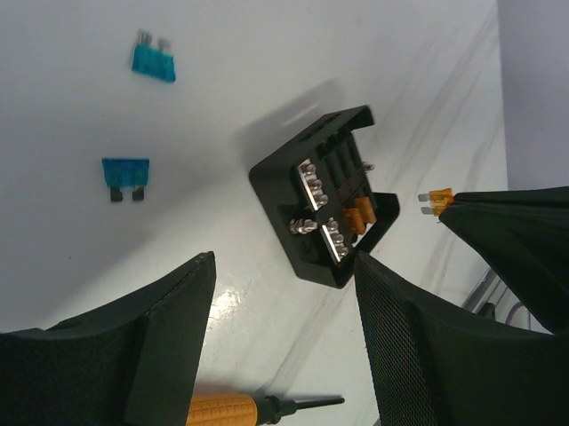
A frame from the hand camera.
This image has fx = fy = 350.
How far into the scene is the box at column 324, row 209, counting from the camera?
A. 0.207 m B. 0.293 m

A. 0.207 m

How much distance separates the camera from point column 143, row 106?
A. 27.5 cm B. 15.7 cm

B. 15.7 cm

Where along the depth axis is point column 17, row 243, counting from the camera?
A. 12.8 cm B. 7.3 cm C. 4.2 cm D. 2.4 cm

A. 12.8 cm

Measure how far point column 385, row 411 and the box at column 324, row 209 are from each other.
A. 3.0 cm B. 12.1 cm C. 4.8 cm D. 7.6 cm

B. 12.1 cm

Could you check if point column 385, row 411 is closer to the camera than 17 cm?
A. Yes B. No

A. Yes

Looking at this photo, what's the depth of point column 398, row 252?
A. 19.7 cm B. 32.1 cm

B. 32.1 cm

